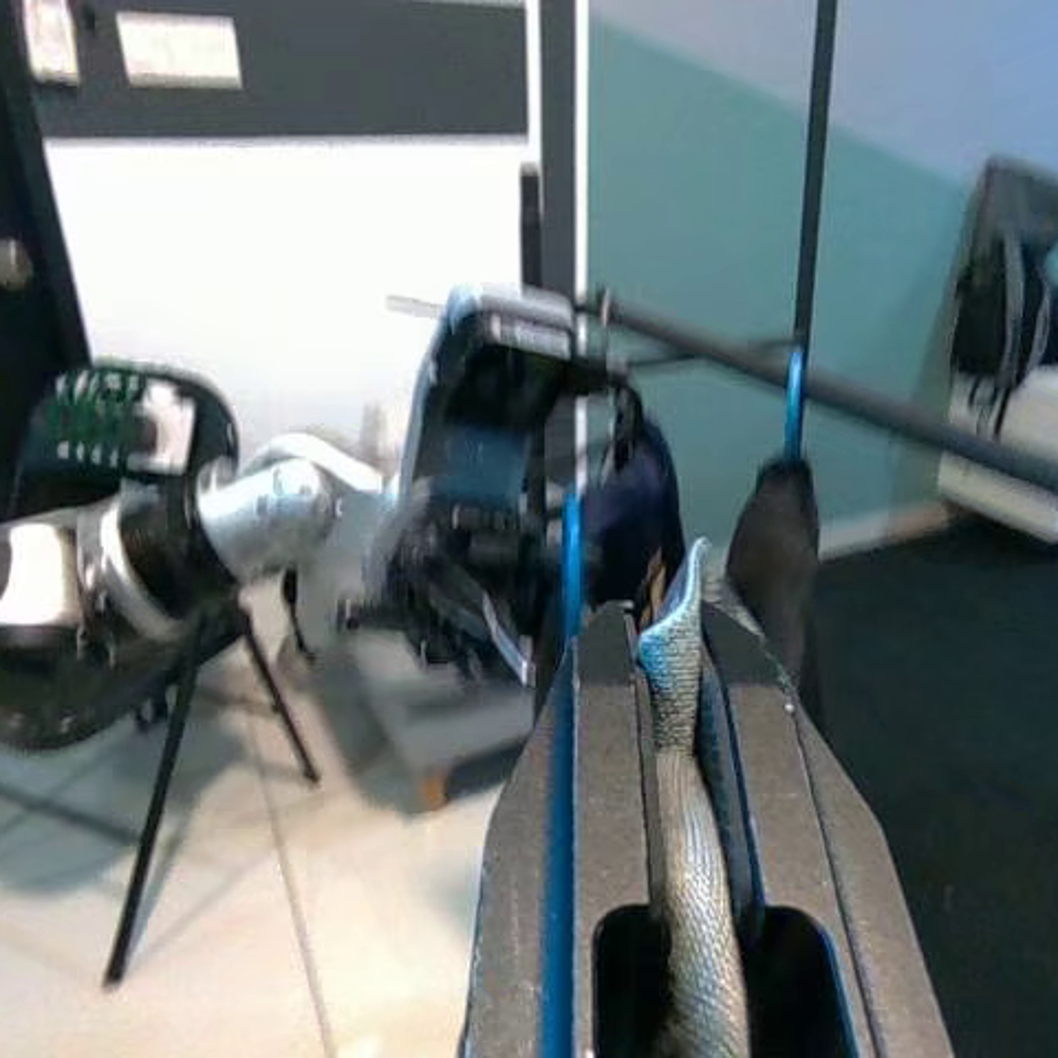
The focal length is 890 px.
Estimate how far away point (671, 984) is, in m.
0.069
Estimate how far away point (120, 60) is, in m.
1.192
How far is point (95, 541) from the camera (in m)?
0.404
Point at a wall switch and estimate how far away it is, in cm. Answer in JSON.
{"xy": [166, 49], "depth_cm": 120.6}
